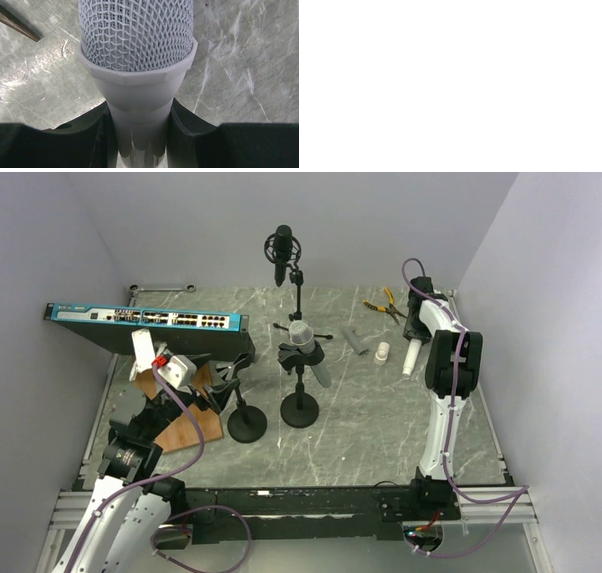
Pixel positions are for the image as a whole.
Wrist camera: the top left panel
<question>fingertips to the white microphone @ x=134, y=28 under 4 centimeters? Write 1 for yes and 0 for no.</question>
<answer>0</answer>
